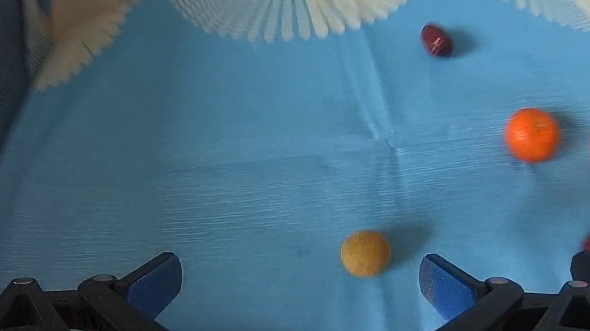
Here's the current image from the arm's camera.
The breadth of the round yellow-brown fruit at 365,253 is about 27 mm.
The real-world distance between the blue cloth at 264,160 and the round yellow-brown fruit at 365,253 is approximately 89 mm.
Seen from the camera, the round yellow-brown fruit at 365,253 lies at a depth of 185 mm.
